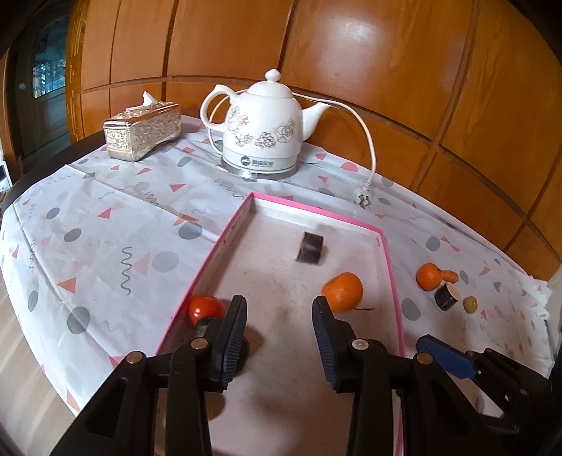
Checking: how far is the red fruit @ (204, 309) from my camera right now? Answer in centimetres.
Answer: About 15.2 centimetres.
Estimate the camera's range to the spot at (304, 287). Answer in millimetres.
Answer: Approximately 223 millimetres.
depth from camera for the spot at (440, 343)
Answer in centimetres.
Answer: 11.7 centimetres.
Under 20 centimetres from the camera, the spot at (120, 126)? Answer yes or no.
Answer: No.
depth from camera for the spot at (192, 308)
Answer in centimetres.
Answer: Around 15.2 centimetres.
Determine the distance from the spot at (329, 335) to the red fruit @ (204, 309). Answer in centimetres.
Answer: About 10.7 centimetres.
